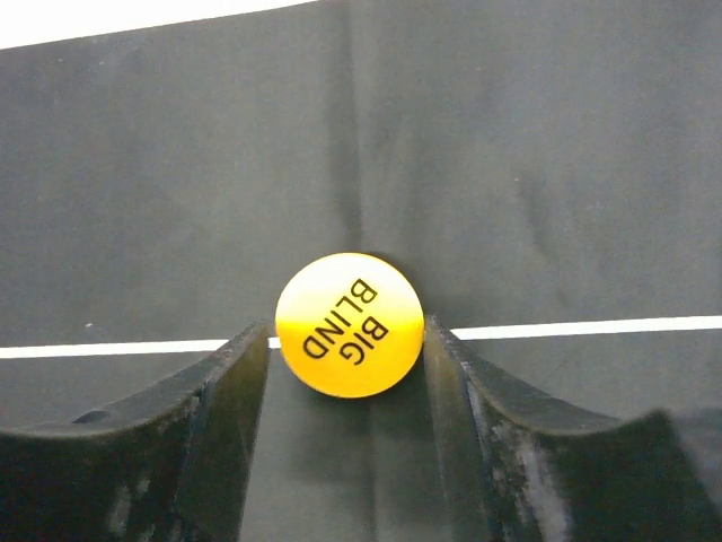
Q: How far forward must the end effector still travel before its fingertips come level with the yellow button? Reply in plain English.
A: Projected onto the approach axis, the distance from the fingertips to the yellow button comes to 0.9 centimeters.
